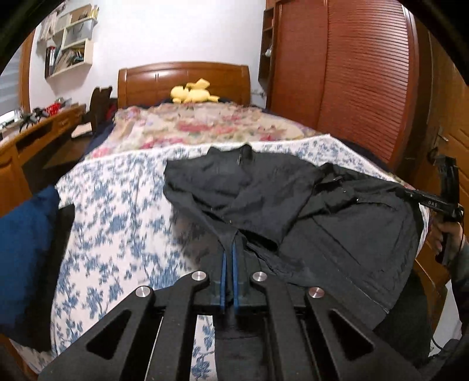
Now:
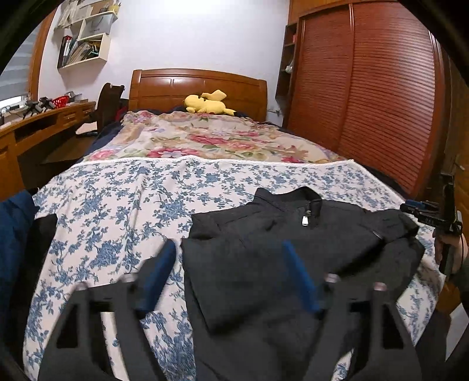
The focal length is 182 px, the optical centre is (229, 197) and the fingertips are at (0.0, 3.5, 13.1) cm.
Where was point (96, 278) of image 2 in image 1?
[111, 241]
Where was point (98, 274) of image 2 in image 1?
[112, 237]
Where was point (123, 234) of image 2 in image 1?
[128, 209]
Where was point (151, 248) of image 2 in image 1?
[150, 215]
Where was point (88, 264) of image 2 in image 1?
[104, 233]
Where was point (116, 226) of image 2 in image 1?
[122, 205]
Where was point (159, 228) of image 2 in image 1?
[154, 201]
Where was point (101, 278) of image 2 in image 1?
[114, 240]
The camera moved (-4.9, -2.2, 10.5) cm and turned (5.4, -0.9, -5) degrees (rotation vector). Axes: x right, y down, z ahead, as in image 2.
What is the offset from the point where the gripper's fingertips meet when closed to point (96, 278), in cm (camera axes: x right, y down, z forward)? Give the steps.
Match in image 1: (111, 241)
Lens distortion: too large to triangulate
Estimated depth ≈ 18.6 cm
Right of the camera ≈ -18.8 cm
Down from the camera ≈ 11.4 cm
Offset = (right, down, depth) - fingertips = (-18.8, 11.4, 18.6) - (0.0, 3.5, 13.1) = (-18.8, 7.9, 5.5) cm
Would the fingertips close on that exact spot? no
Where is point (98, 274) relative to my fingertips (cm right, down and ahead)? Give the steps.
Match in image 1: (112, 237)
Lens distortion: too large to triangulate
Estimated depth ≈ 19.3 cm
Right of the camera ≈ -18.7 cm
Down from the camera ≈ 10.9 cm
Offset = (right, down, depth) - fingertips = (-18.7, 10.9, 19.3) - (0.0, 3.5, 13.1) = (-18.7, 7.4, 6.2) cm
Would the fingertips close on that exact spot? no
